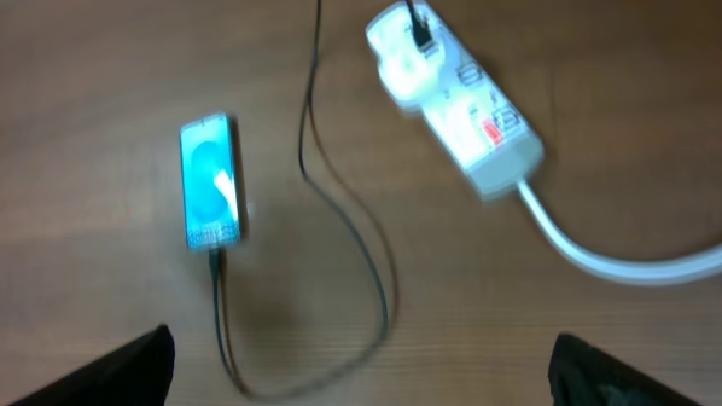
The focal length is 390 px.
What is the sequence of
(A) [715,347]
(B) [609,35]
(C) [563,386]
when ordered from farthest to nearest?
(B) [609,35], (A) [715,347], (C) [563,386]

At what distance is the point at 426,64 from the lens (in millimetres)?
330

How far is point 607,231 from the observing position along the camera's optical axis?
1.047 ft

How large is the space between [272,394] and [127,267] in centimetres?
23.2

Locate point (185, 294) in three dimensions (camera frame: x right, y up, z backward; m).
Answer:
(-0.192, -0.100, -0.425)

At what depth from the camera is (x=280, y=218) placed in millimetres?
409

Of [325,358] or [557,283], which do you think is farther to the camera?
[325,358]

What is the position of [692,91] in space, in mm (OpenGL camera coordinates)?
(274, 92, -320)

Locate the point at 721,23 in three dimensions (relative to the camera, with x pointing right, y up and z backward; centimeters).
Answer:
(29.9, 14.9, -32.4)

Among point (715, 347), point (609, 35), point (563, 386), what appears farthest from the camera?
point (609, 35)

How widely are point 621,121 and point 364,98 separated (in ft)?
0.771

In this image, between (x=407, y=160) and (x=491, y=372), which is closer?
(x=491, y=372)

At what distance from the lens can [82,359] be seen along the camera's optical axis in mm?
450

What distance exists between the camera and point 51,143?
537mm

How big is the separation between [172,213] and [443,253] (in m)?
0.311

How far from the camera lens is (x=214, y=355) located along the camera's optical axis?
40.1cm

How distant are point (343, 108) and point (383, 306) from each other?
0.673ft

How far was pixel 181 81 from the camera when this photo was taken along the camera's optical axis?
0.487 meters

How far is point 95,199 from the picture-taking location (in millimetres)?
491

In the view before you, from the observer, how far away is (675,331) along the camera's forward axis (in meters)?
0.292

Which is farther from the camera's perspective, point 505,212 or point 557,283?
point 505,212

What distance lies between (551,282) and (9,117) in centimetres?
74.8

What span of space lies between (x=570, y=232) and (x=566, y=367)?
0.896ft
